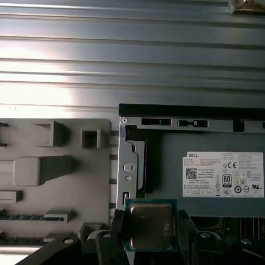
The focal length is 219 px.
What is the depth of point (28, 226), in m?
0.348
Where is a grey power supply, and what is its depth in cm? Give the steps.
Position in the image: (213, 176)
Endpoints: (212, 216), (214, 132)
Size in pixels = sqrt((214 - 212)^2 + (216 - 132)^2) = 84 px
Physical size: about 7.8 cm
Distance from the camera = focal length * physical size / size in pixels = 219 * 7.8 / 84 = 20.3 cm
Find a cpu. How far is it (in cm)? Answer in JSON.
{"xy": [151, 226], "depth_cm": 15.3}
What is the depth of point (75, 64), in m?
0.376
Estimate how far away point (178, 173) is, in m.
0.205
